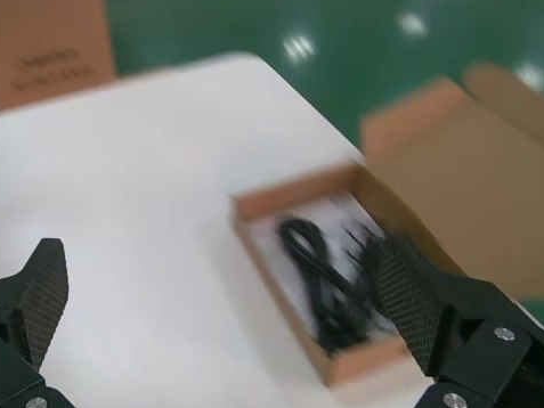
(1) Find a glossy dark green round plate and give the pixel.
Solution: No glossy dark green round plate in view
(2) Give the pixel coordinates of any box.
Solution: (x=330, y=277)
